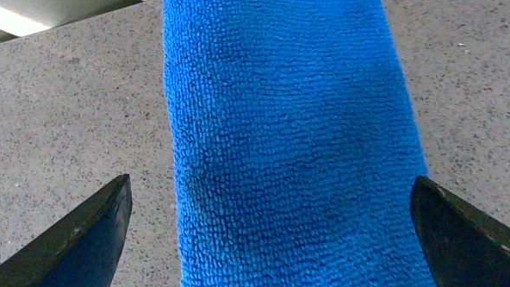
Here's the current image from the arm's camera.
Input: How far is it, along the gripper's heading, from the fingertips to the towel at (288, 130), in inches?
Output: 1.0 in
